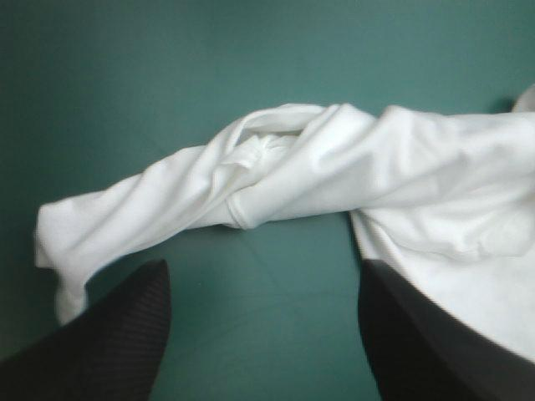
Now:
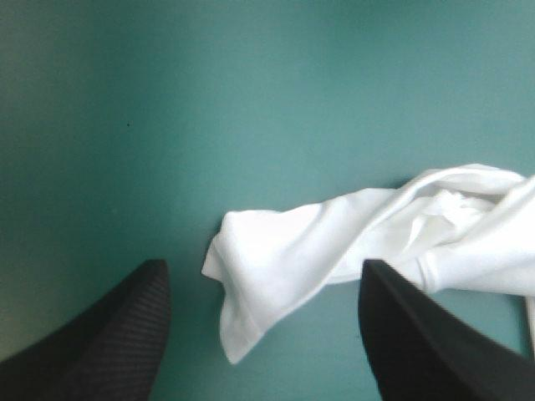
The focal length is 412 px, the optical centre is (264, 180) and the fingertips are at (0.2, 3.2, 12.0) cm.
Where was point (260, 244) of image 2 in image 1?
[74, 227]
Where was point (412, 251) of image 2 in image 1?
[218, 197]
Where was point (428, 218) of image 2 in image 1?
[227, 166]
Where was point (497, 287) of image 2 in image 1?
[311, 211]
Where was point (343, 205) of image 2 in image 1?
[160, 169]
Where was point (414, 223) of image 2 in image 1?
[215, 173]
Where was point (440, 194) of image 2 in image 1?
[247, 140]
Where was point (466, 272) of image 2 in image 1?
[269, 205]
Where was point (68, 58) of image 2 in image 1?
out of view
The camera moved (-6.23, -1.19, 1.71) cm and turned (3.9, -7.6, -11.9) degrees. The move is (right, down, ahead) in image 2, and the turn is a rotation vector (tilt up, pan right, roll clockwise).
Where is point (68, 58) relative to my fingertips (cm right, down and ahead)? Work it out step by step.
Same point in image 1: out of view, so can't triangulate
Estimated depth ≈ 21.2 cm
Right of the camera ≈ -9.9 cm
Down from the camera ≈ -6.2 cm
Offset = (right, down, depth) - fingertips = (-9.9, -6.2, 21.2) - (0.2, 3.2, 12.0) = (-10.1, -9.4, 9.2) cm
If I closed now, would that point be between the fingertips? no
